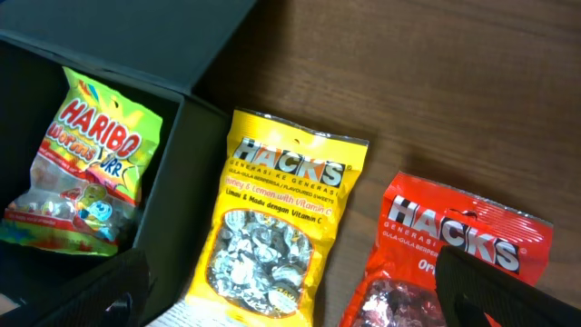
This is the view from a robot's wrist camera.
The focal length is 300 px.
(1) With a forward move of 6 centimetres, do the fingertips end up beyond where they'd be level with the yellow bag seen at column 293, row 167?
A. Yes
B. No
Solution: B
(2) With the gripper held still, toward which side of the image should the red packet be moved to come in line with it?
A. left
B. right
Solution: A
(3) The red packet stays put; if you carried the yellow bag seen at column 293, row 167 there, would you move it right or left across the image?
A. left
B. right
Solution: B
